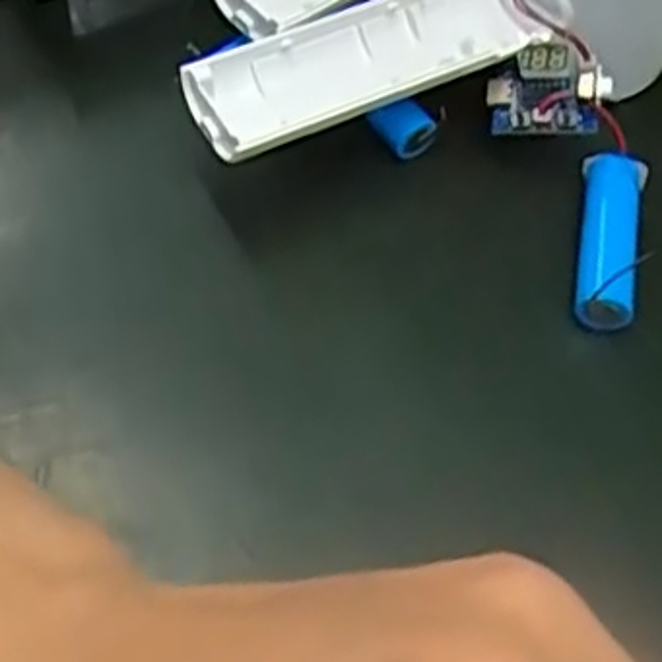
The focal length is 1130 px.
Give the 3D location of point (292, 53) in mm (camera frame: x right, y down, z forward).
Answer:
(-11, -77, 310)

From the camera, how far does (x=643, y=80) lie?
0.356m

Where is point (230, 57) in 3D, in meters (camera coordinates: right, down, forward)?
(-0.027, -0.075, 0.303)

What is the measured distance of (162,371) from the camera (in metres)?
0.301

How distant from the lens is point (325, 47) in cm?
31.4

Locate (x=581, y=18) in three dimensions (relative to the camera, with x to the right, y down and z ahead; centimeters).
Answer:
(7.5, -9.3, 33.9)

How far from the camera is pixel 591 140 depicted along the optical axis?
0.318m

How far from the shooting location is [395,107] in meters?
0.312

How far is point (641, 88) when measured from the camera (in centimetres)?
35.7

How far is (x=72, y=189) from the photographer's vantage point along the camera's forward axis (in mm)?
308

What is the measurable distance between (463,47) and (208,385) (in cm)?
11.8

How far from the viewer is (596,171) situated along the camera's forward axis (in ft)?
1.047

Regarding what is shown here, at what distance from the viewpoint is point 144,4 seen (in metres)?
0.371
